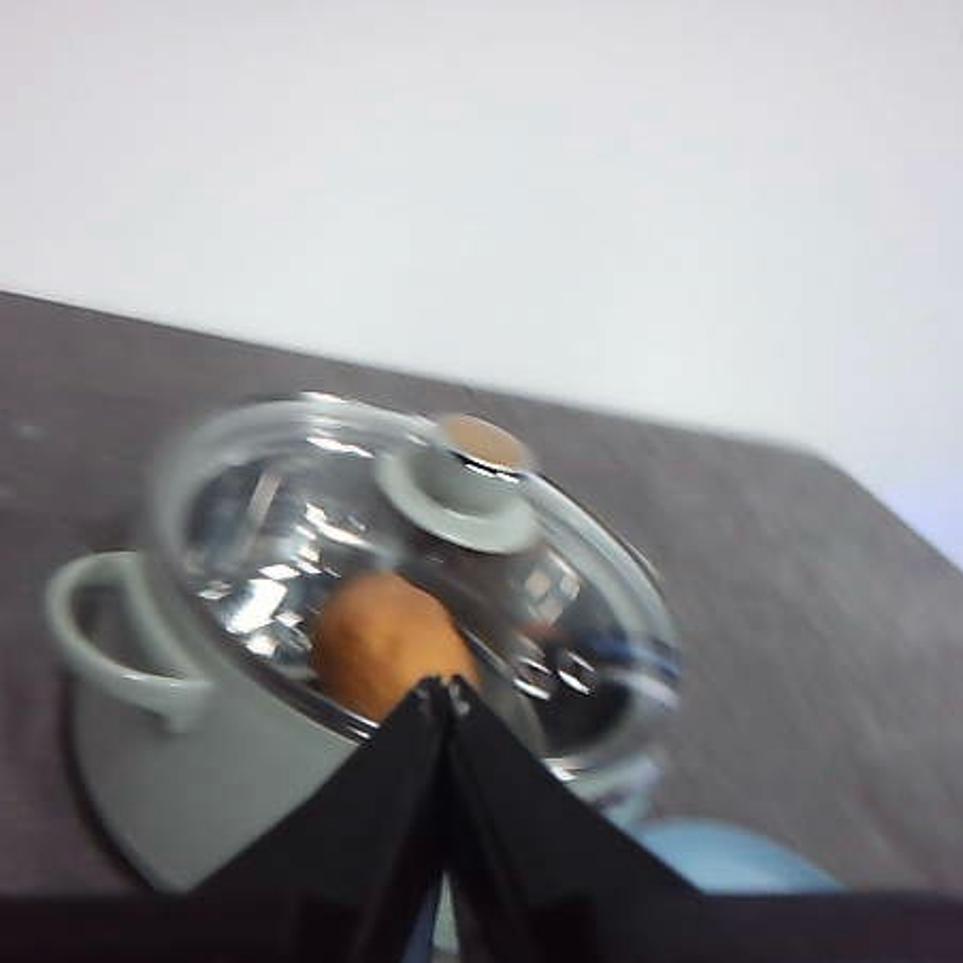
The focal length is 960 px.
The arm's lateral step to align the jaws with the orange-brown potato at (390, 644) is 21 mm to the left.
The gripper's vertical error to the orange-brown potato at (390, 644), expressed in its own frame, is 120 mm down.
